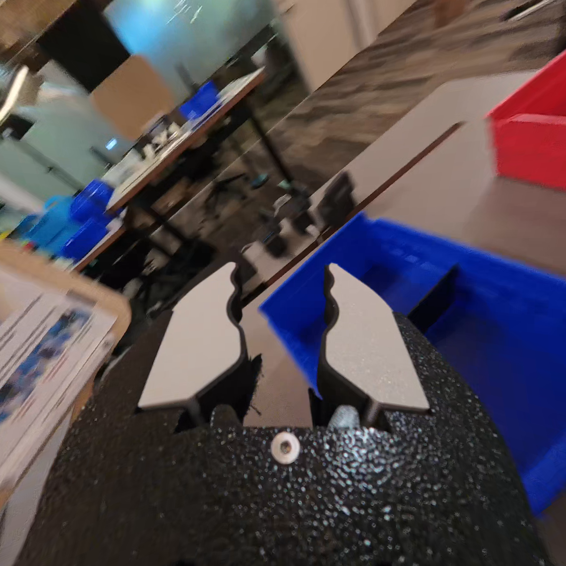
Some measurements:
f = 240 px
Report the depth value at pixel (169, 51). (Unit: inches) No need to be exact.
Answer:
about 107 in
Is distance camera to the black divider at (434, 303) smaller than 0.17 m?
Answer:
no
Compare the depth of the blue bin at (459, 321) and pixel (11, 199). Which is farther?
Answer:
pixel (11, 199)
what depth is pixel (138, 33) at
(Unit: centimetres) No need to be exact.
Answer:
about 254 cm
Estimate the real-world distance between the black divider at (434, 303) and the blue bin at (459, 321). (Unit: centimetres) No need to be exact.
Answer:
about 5 cm
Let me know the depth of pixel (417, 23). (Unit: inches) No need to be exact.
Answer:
about 116 in
